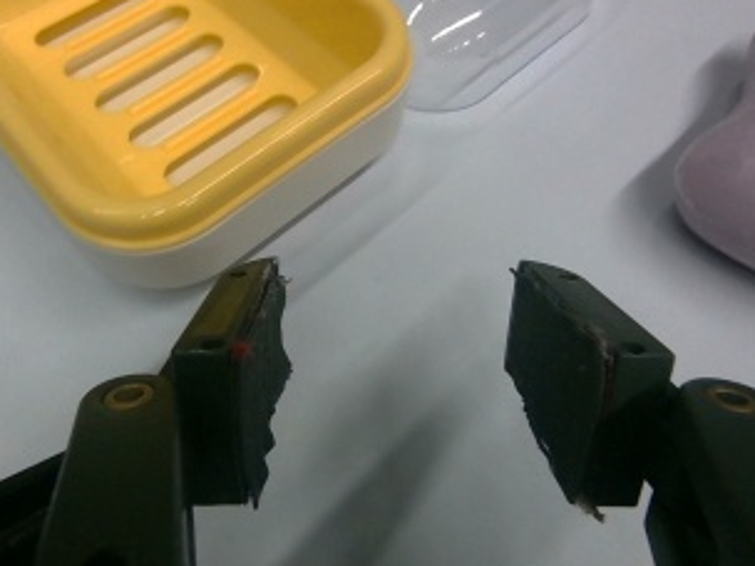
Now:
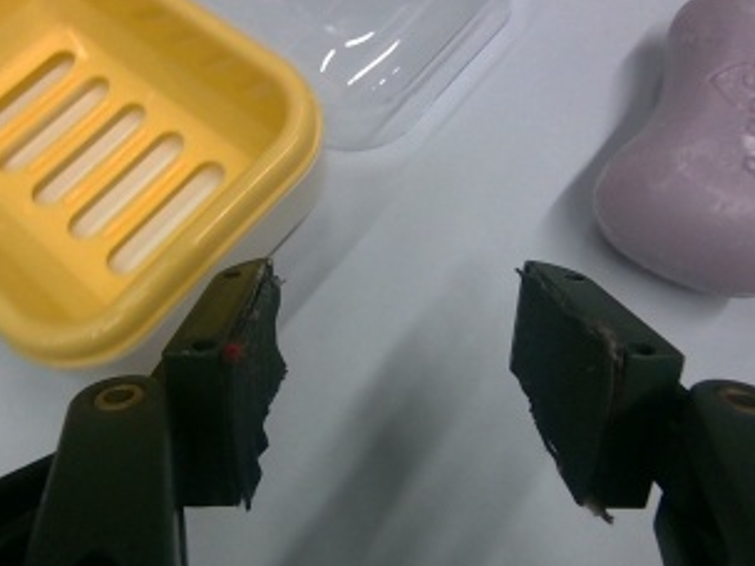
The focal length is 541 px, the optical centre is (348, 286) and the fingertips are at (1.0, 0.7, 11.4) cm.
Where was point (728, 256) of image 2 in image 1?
out of view
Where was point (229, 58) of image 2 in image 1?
out of view
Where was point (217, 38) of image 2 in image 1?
out of view
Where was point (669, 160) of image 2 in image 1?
out of view
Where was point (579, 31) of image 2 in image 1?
[659, 35]
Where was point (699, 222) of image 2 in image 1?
out of view
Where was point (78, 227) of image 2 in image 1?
[139, 137]
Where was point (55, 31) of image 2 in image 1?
out of view
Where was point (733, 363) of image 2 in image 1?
out of view
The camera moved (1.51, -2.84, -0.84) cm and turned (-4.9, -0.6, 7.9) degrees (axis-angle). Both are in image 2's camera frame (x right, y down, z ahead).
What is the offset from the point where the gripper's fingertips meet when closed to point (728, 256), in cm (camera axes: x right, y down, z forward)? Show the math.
Same point in image 1: out of view, so can't triangulate
Depth ≈ 12.5 cm
Right of the camera = (x - centre x) × depth / focal length = (728 - 348) × 12.5 / 541 = 8.8 cm
Down from the camera = (y - centre y) × depth / focal length = (256 - 286) × 12.5 / 541 = -0.7 cm
Offset = (right, down, depth) - fingertips = (8.8, -0.7, 12.5) - (1.0, 0.7, 11.4) = (7.8, -1.4, 1.1) cm
Is that point where the fingertips would close? no
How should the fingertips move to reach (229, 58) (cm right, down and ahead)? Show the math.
Same point in image 1: out of view, so can't triangulate
Depth ≈ 14.2 cm
Right of the camera = (x - centre x) × depth / focal length = (229 - 348) × 14.2 / 541 = -3.1 cm
Down from the camera = (y - centre y) × depth / focal length = (58 - 286) × 14.2 / 541 = -6.0 cm
Offset = (right, down, depth) - fingertips = (-3.1, -6.0, 14.2) - (1.0, 0.7, 11.4) = (-4.1, -6.7, 2.8) cm
Is that point where the fingertips would close? no
